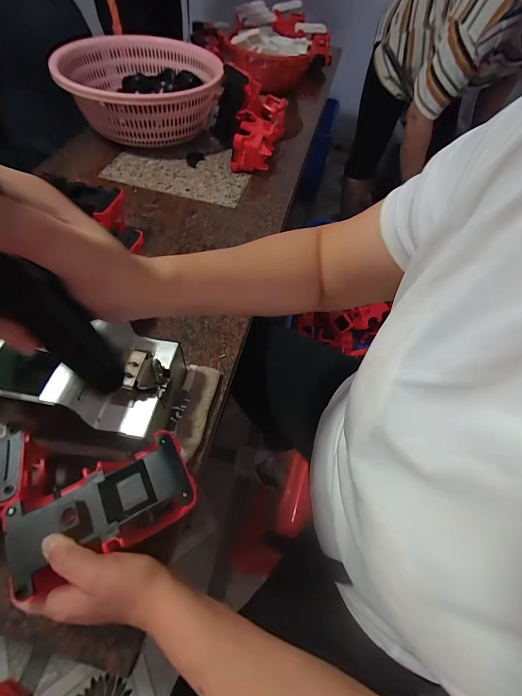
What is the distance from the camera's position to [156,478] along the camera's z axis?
0.288 m

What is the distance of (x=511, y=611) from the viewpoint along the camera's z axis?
124 millimetres

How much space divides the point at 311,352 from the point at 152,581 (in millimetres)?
681

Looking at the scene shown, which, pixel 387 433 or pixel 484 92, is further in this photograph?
pixel 484 92

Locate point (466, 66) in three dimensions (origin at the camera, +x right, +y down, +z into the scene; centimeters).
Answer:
(59.2, -81.3, 87.8)

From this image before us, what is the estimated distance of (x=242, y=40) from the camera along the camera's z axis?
35.29 inches

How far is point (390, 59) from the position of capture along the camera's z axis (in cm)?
109.4

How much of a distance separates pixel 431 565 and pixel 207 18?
5.315ft

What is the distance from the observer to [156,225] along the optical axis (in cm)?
62.9

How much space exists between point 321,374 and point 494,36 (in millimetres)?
1019

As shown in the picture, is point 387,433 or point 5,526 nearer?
point 387,433

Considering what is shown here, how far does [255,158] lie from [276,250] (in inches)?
22.49

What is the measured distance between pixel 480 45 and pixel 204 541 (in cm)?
160.0

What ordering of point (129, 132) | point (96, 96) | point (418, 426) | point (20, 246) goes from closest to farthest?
1. point (20, 246)
2. point (418, 426)
3. point (96, 96)
4. point (129, 132)

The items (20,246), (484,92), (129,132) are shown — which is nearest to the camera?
(20,246)

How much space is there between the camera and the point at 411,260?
0.224 meters

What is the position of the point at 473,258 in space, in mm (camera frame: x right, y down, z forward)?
(123, -52, 176)

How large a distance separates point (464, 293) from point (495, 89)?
1.394 metres

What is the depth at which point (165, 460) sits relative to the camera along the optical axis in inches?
11.72

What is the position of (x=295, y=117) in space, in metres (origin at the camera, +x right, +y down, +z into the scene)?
(0.119, -0.806, 1.065)

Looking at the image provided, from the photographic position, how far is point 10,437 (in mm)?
297

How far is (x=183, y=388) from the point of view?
41.5 cm

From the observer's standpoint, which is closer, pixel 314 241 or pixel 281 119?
pixel 314 241
